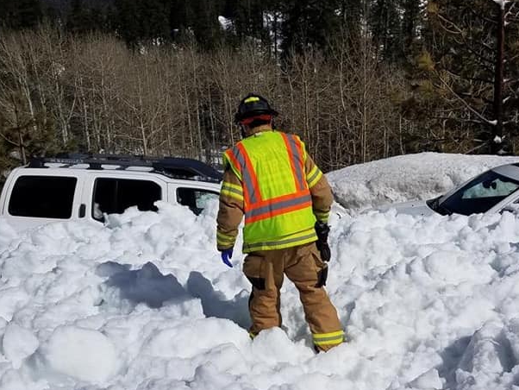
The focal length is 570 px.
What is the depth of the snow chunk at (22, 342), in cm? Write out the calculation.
Edge pixels: (6, 327), (33, 354)
Physical size ≈ 23.3 cm
Size in pixels = √((33 − 6)² + (354 − 327)²) = 38 px
Distance = focal length × physical size / size in pixels = 570 × 23.3 / 38 = 349.5 cm
